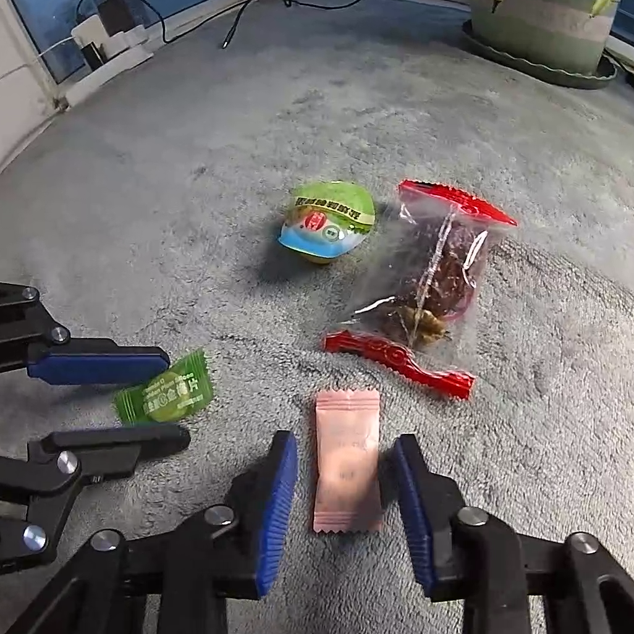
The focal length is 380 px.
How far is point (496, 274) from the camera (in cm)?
15.1
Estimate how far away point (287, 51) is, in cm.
28.4
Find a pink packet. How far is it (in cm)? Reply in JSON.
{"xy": [346, 502], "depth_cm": 12.0}
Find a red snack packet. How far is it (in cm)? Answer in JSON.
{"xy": [411, 317], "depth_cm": 13.0}
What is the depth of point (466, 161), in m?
0.183
